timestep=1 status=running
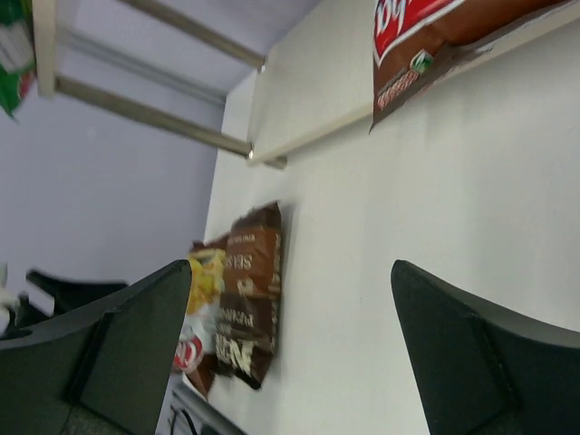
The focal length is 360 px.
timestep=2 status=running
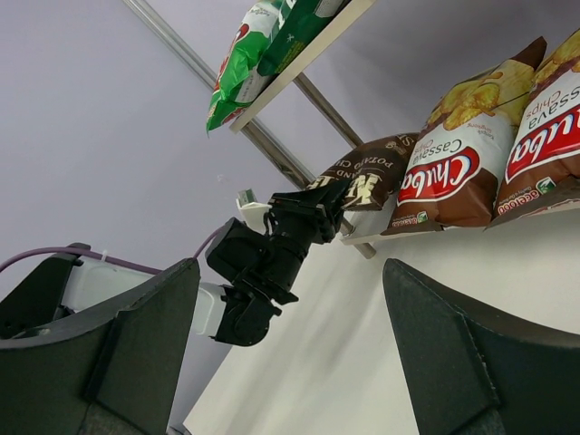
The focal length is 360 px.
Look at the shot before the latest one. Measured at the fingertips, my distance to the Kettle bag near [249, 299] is 37.0 cm.
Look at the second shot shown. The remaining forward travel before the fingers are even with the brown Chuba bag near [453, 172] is 23.1 cm.
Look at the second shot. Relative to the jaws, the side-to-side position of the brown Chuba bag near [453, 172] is 19.1 cm right.
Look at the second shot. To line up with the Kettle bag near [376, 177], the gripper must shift right.
